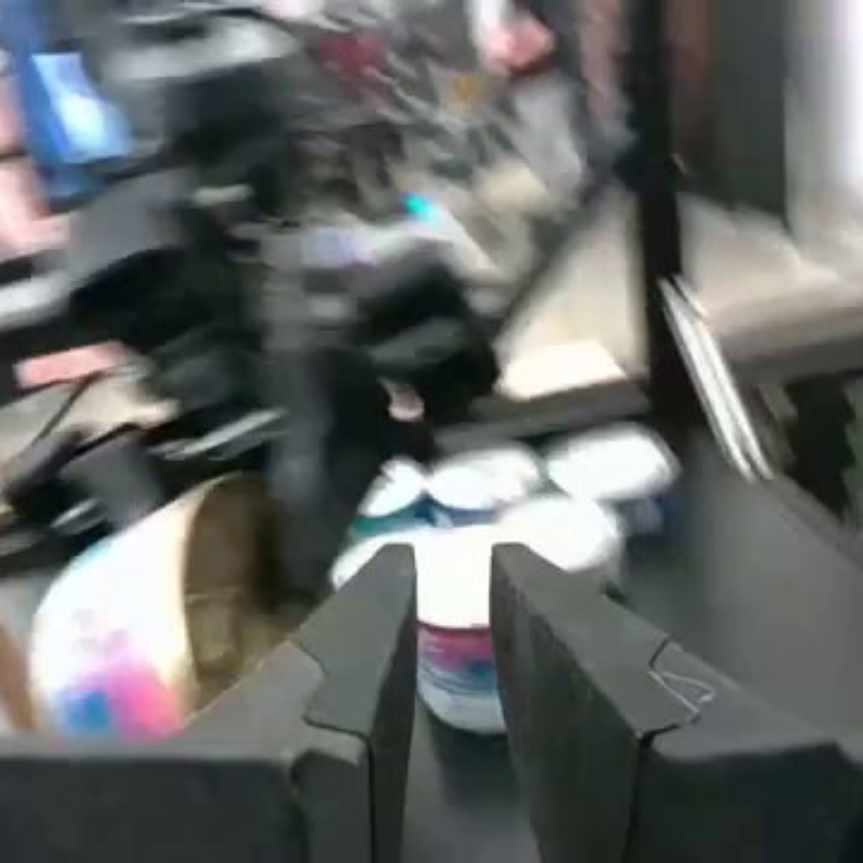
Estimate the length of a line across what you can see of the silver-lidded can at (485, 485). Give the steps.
Actual span ≈ 8.0 cm
Endpoints: (429, 497), (542, 474)
Apparent span = sqrt((542 - 429)^2 + (497 - 474)^2) = 115 px
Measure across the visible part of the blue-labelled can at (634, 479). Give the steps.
Actual span ≈ 8.9 cm
Endpoints: (572, 437), (678, 508)
Apparent span = sqrt((678 - 572)^2 + (508 - 437)^2) = 128 px
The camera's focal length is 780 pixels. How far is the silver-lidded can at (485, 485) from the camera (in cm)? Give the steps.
Depth = focal length * actual span / apparent span = 780 * 8.0 / 115 = 54.3 cm
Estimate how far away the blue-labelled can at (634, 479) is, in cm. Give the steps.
Depth = focal length * actual span / apparent span = 780 * 8.9 / 128 = 54.2 cm
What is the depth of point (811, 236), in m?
3.565
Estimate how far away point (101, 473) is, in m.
0.261
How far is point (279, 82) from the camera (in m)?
0.292
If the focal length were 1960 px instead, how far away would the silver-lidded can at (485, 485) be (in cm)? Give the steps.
Depth = focal length * actual span / apparent span = 1960 * 8.0 / 115 = 136.3 cm
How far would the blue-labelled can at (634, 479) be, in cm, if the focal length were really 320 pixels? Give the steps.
Depth = focal length * actual span / apparent span = 320 * 8.9 / 128 = 22.2 cm
